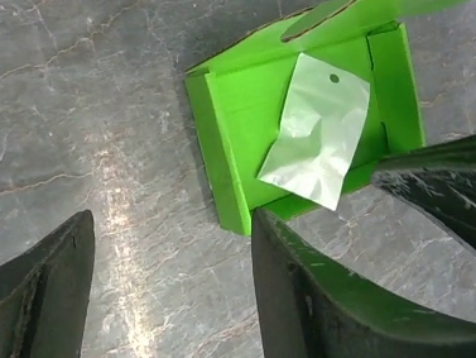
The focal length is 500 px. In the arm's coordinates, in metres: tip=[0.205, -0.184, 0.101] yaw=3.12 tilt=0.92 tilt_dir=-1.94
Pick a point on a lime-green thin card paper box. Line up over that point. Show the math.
Lime-green thin card paper box: pixel (362, 46)
Where the gripper would land: (92, 198)
Offset right in the picture ≈ 0.162 m
Offset up in the picture ≈ 0.085 m
Picture right, in the arm's axes = (cos(yaw), sin(yaw)) = (cos(3.12), sin(3.12)) = (-1.000, 0.022)
Picture up, in the arm's axes = (-sin(yaw), cos(yaw)) = (-0.022, -1.000)
Move = offset right × picture right + offset up × picture up = 0.162 × (-1.000, 0.022) + 0.085 × (-0.022, -1.000) = (-0.164, -0.081) m
New position = tip + move = (0.205, -0.184) + (-0.164, -0.081) = (0.041, -0.265) m
Distance to move = √((-0.164)² + (-0.081)²) = 0.183 m
Lined up before moving (within 0.02 m)? 0.183 ≥ 0.02, so no
